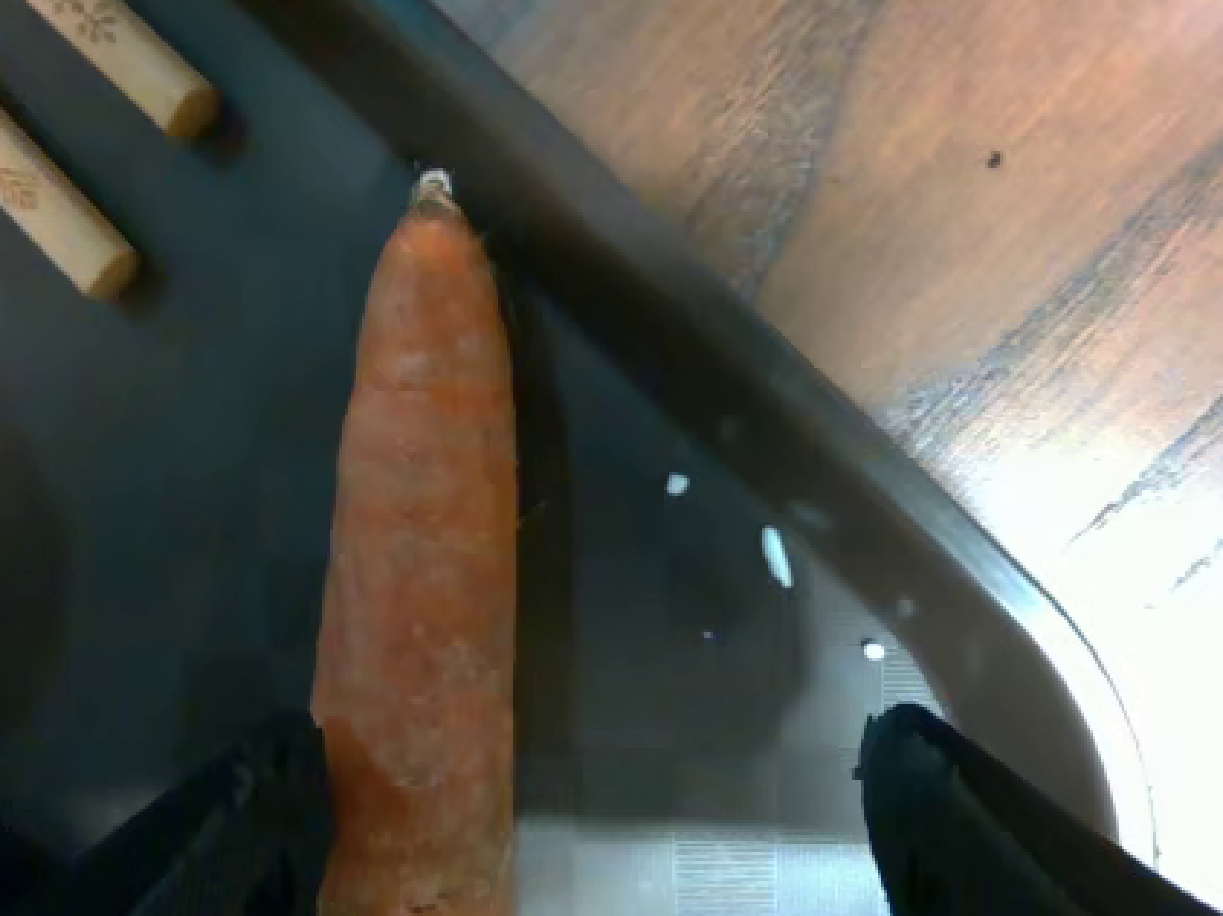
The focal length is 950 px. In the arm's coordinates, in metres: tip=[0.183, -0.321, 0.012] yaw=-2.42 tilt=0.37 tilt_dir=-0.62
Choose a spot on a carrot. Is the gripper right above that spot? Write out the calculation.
Carrot: pixel (412, 682)
Where the gripper would land: (595, 692)
Offset right in the image ≈ -0.017 m
Offset up in the image ≈ 0.008 m
Image right, in the arm's axes = (cos(yaw), sin(yaw)) = (cos(-2.42), sin(-2.42)) = (-0.751, -0.661)
Image up, in the arm's axes = (-sin(yaw), cos(yaw)) = (0.661, -0.751)
Move = offset right × image right + offset up × image up = -0.017 × (-0.751, -0.661) + 0.008 × (0.661, -0.751) = (0.018, 0.005) m
Target = tip + move = (0.183, -0.321) + (0.018, 0.005) = (0.201, -0.316) m
Distance to move = √(0.018² + 0.005²) = 0.019 m
Lined up (within 0.02 m)? 0.019 < 0.02, so yes
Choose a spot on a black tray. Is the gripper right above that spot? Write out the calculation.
Black tray: pixel (33, 514)
Where the gripper would land: (595, 692)
Offset right in the image ≈ -0.071 m
Offset up in the image ≈ 0.019 m
Image right, in the arm's axes = (cos(yaw), sin(yaw)) = (cos(-2.42), sin(-2.42)) = (-0.751, -0.661)
Image up, in the arm's axes = (-sin(yaw), cos(yaw)) = (0.661, -0.751)
Move = offset right × image right + offset up × image up = -0.071 × (-0.751, -0.661) + 0.019 × (0.661, -0.751) = (0.066, 0.033) m
Target = tip + move = (0.183, -0.321) + (0.066, 0.033) = (0.249, -0.288) m
Distance to move = √(0.066² + 0.033²) = 0.074 m
Lined up (within 0.02 m)? 0.074 ≥ 0.02, so no
